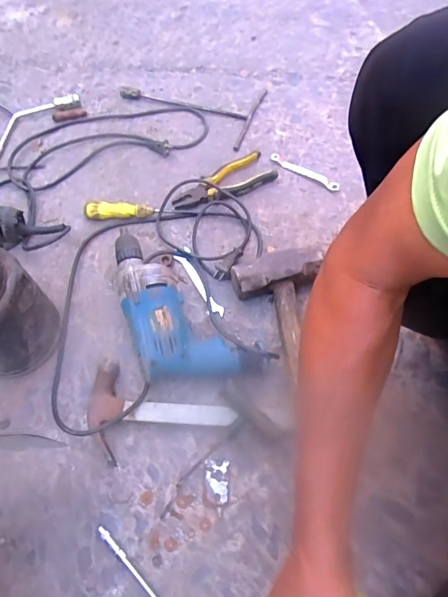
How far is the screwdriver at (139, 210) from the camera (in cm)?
69.5
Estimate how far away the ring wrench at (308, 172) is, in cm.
74.3
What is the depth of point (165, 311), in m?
0.562
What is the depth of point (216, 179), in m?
0.710
